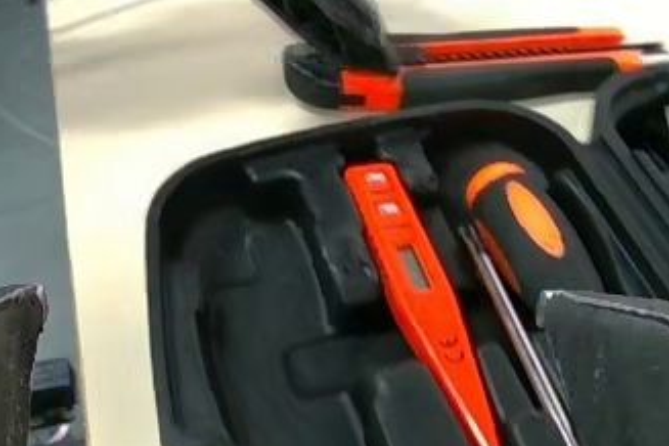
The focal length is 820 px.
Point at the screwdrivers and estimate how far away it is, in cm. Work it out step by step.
Position in the image: (424, 295)
Opposite edges: (418, 358), (470, 334)
Size in pixels = √((470 - 418)² + (358 - 334)²) = 57 px
Actual size ≈ 1.6 cm
Depth = focal length · actual size / size in pixels = 820 · 1.6 / 57 = 23.0 cm
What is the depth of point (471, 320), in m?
0.23
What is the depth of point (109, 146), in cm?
31.4
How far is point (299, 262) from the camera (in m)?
0.26
